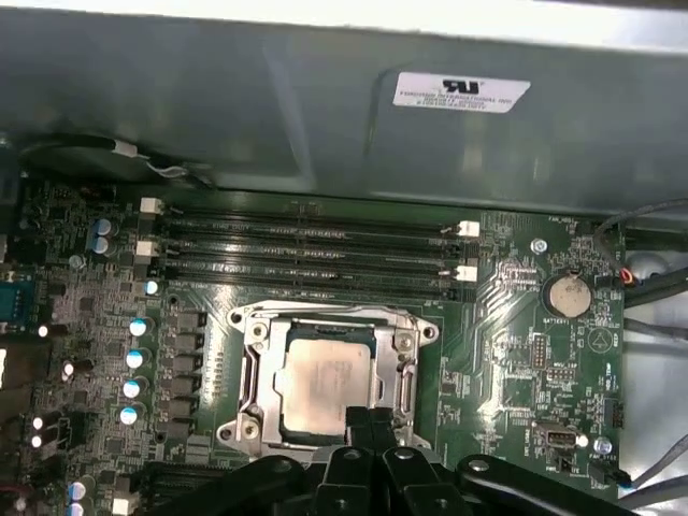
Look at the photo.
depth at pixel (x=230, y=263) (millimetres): 209
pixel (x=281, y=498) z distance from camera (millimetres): 101
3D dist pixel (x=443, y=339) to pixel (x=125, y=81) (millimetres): 166
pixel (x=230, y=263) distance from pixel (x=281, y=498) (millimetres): 127
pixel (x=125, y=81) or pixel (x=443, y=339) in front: pixel (x=125, y=81)
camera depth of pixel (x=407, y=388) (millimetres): 199
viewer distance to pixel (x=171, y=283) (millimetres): 209
